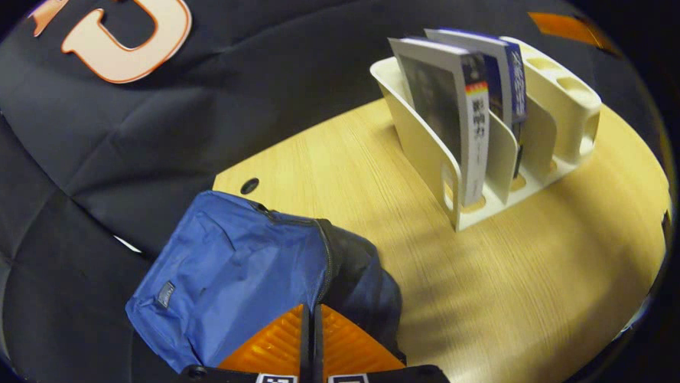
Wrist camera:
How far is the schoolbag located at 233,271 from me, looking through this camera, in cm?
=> 30.1
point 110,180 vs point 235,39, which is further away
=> point 110,180
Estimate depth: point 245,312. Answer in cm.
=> 25.5
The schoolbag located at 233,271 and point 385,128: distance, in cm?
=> 45.7
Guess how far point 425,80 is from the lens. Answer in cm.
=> 26.5
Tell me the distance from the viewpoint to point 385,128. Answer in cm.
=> 54.4
